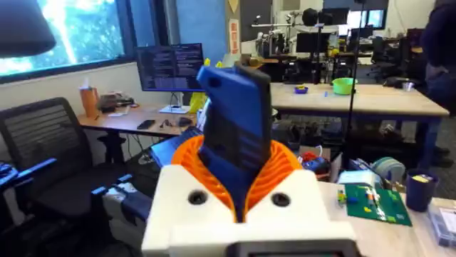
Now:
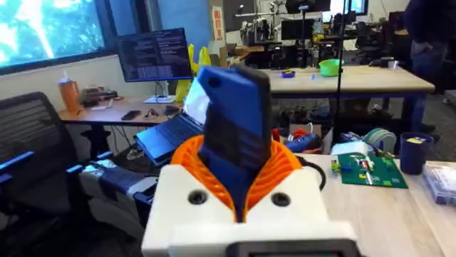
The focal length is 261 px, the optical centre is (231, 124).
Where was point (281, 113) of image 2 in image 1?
[291, 127]
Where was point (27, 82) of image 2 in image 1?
[51, 87]
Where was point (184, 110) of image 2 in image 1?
[198, 122]
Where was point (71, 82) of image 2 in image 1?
[91, 88]
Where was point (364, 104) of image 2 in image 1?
[376, 125]
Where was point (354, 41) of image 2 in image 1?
[370, 57]
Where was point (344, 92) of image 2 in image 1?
[356, 112]
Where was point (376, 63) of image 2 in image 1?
[390, 83]
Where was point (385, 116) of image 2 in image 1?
[396, 138]
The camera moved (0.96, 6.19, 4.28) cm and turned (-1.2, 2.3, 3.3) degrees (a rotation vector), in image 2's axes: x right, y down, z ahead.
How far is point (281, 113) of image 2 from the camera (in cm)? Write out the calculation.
Same point in image 1: (291, 127)
Lens distortion: small
Corrected for the turn = (291, 127) rotated by (1.2, -2.3, -3.3) degrees = (280, 118)
Disparity in y = 118 - 113 = 5 px, too small to triangulate
Estimated depth ≈ 284.5 cm
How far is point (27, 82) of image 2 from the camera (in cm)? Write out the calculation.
Same point in image 1: (51, 87)
Lens distortion: small
Corrected for the turn = (51, 87) rotated by (1.2, -2.3, -3.3) degrees = (32, 91)
Disparity in y = 91 - 82 = 9 px, too small to triangulate
Estimated depth ≈ 199.6 cm
